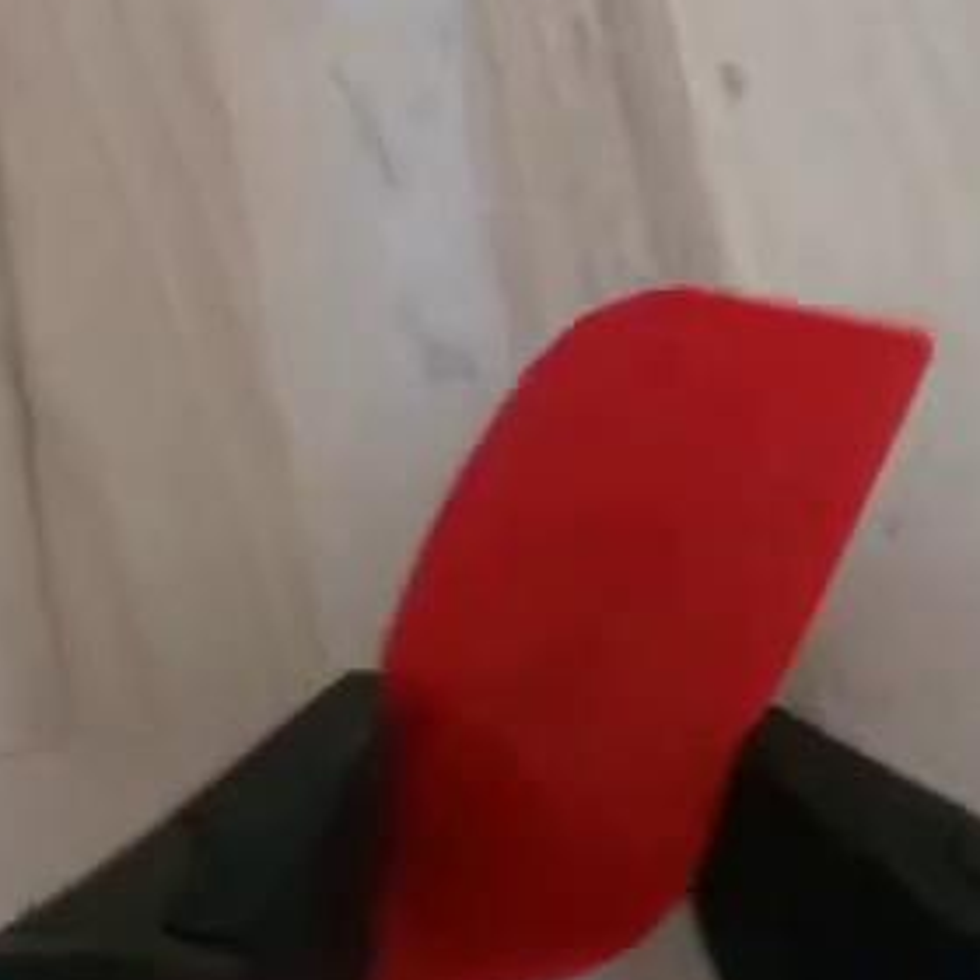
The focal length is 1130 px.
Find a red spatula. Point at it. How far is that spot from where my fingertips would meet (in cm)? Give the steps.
Where the fingertips would meet: pixel (520, 712), depth ≈ 10.9 cm
Red spatula: pixel (666, 477), depth ≈ 9.7 cm
Ahead = object depth - fingertip depth = 9.7 - 10.9 = -1.2 cm
Right of the fingertips ≈ 1.1 cm
Down from the fingertips ≈ -2.2 cm
Straight-line distance = √(ahead² + right² + down²) = √((-1.2)² + 1.1² + (-2.2)²) = 2.7 cm
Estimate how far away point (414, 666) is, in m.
0.10
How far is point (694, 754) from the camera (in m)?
0.09
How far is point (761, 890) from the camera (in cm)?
8.3
